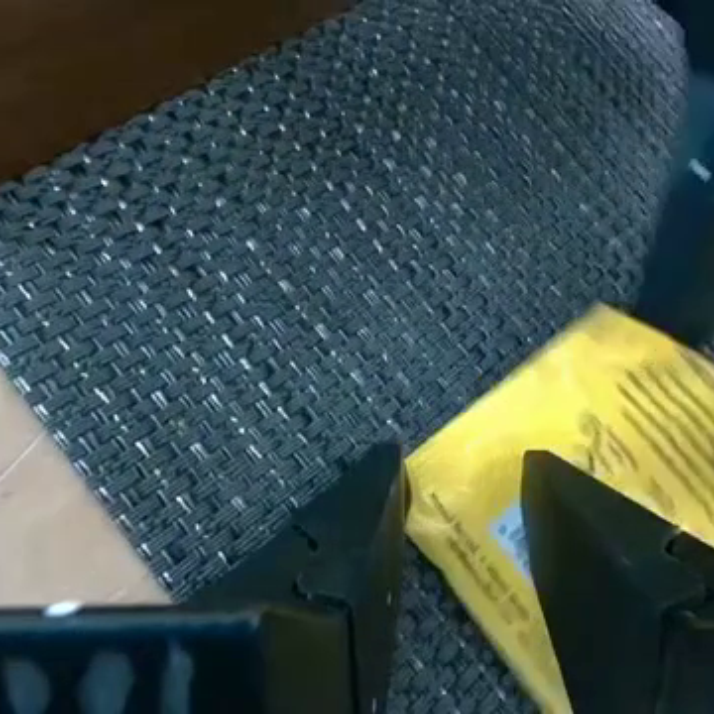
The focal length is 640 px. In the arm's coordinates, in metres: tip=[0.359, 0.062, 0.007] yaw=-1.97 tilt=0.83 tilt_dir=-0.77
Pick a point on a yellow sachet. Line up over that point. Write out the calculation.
Yellow sachet: at (615, 399)
Going straight down, the gripper lands at: (467, 475)
Error right in the image ≈ 0.026 m
Error up in the image ≈ 0.014 m
Image right, in the arm's axes = (cos(yaw), sin(yaw)) = (cos(-1.97), sin(-1.97)) = (-0.389, -0.921)
Image up, in the arm's axes = (-sin(yaw), cos(yaw)) = (0.921, -0.389)
Move = error right * image right + error up * image up = 0.026 * (-0.389, -0.921) + 0.014 * (0.921, -0.389) = (0.003, -0.029) m
New position = tip + move = (0.359, 0.062) + (0.003, -0.029) = (0.362, 0.033) m
Length of the move = sqrt(0.003^2 + (-0.029)^2) = 0.029 m
Lined up before the move (within 0.02 m)? 0.029 >= 0.02, so no
